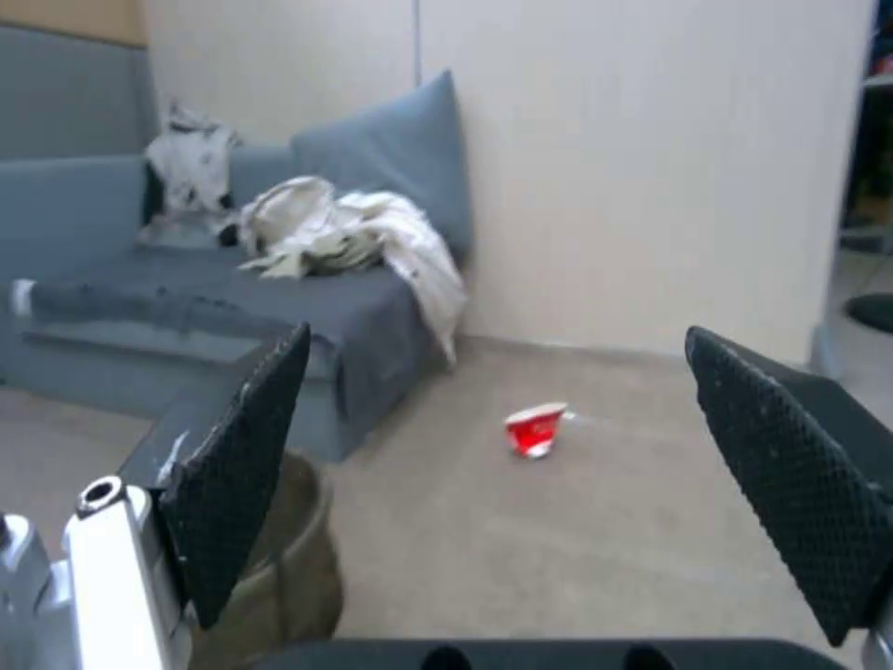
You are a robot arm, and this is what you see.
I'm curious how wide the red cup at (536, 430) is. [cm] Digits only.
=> 12.4
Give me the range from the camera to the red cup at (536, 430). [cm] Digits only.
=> 106.9
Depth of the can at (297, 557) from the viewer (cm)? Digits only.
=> 48.6
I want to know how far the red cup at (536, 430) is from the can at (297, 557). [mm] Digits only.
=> 689
